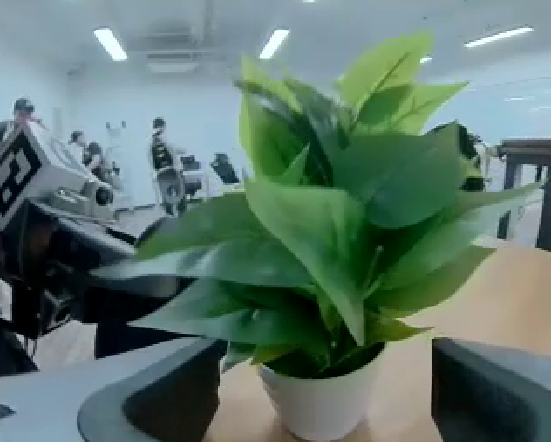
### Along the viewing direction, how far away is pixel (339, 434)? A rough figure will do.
roughly 17 centimetres

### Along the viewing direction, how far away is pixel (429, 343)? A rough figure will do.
roughly 26 centimetres

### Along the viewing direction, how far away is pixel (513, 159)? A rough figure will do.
roughly 59 centimetres

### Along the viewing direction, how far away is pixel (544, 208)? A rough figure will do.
roughly 52 centimetres

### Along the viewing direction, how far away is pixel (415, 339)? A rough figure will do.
roughly 28 centimetres

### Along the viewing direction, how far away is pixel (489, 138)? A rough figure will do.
roughly 365 centimetres

